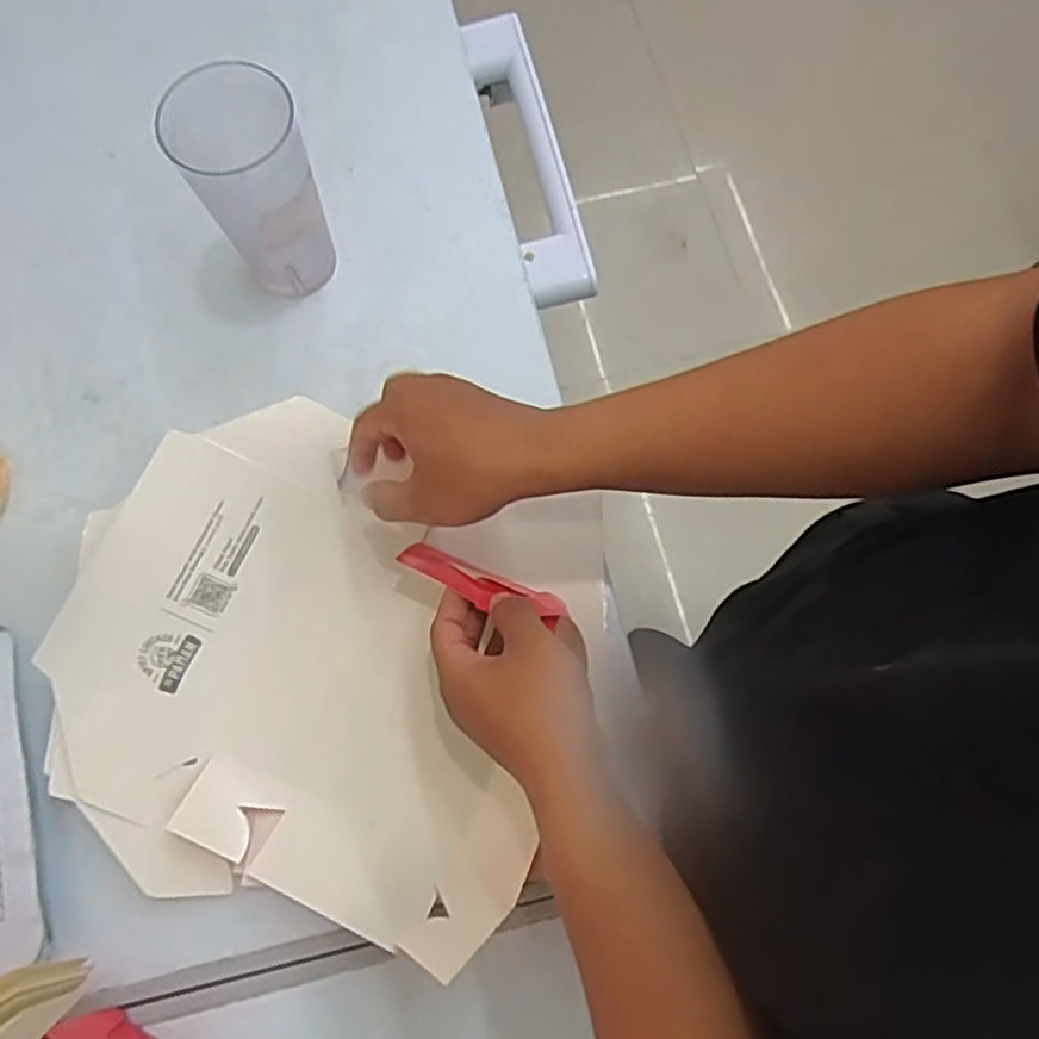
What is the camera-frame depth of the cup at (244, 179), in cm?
54.9
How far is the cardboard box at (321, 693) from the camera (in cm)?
50.6
